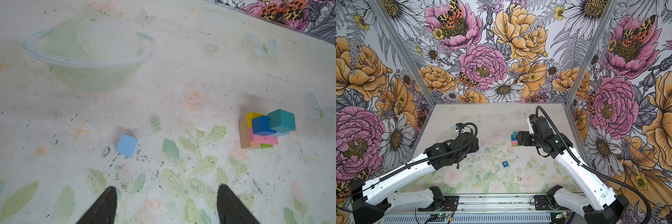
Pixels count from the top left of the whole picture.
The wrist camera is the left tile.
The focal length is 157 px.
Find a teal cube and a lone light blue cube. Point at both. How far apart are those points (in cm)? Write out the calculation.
Teal cube: pixel (281, 119), depth ≈ 27.8 cm
Lone light blue cube: pixel (127, 145), depth ≈ 27.2 cm
Offset in the image plane ≈ 27.3 cm
Depth offset = 27.8 - 27.2 = 0.6 cm
Total distance = √(offset in the image plane² + depth offset²) = √(27.3² + 0.6²) = 27.3 cm
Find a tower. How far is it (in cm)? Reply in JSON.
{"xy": [265, 128], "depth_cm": 30.1}
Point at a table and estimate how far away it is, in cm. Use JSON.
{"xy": [204, 73], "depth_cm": 40.2}
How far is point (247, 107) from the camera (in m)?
0.400
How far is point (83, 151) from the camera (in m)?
0.279
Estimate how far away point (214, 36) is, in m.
0.453
